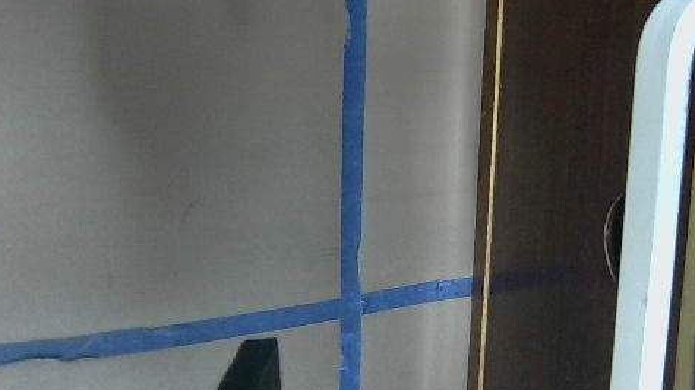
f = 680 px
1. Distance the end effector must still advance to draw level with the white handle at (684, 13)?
Roughly 1.7 centimeters ahead of the tips.
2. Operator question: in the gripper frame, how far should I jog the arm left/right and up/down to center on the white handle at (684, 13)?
To line the gripper up with the white handle at (684, 13) in its own frame, it should move 5.0 centimeters right and 7.9 centimeters up.
